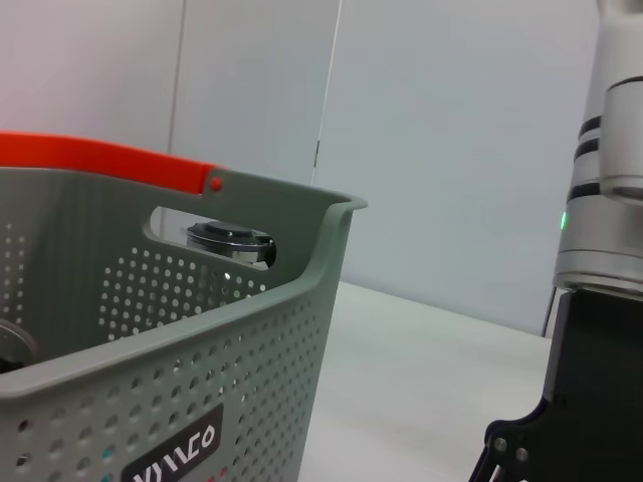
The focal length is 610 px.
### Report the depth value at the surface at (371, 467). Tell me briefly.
The surface at (371, 467) is at a depth of 43.5 cm.

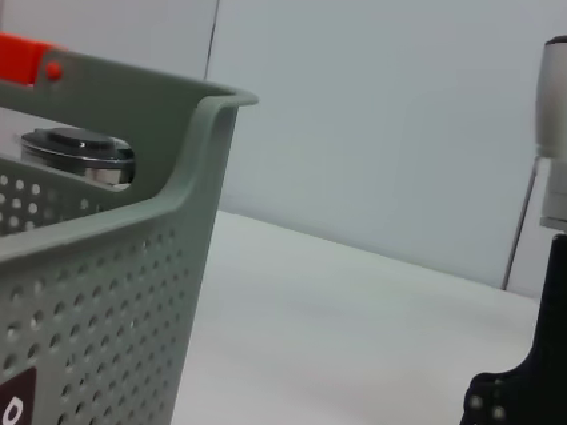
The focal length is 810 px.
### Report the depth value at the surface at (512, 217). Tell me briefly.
The surface at (512, 217) is at a depth of 83.2 cm.

